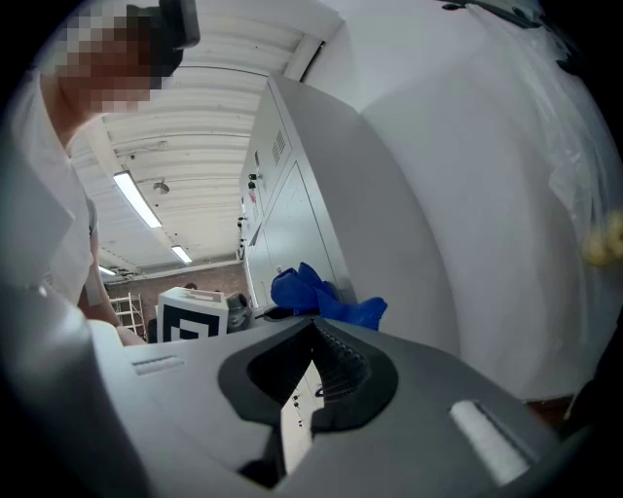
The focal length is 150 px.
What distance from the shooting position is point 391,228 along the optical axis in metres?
0.250

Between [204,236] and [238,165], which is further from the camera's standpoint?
[204,236]

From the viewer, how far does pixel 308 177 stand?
0.210 m

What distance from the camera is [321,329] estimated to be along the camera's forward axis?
8.8cm

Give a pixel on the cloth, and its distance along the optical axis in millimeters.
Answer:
[314, 293], 151 millimeters

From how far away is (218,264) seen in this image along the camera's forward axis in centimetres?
427.9

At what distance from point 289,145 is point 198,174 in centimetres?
218.4

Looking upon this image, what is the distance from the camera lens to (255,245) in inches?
24.68

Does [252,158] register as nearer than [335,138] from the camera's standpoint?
No

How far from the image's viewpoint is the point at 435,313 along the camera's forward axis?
251mm

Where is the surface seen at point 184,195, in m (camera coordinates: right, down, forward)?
(-2.009, -0.812, 1.791)

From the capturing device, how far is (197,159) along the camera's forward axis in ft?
4.502

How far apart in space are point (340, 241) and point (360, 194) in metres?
0.113

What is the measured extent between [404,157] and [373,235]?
1.400 feet

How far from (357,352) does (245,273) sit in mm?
5490

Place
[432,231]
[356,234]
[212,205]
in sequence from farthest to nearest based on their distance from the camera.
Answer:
[212,205]
[432,231]
[356,234]

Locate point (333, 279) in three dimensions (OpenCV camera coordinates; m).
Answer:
(0.027, 0.043, 0.192)

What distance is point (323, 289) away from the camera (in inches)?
6.33
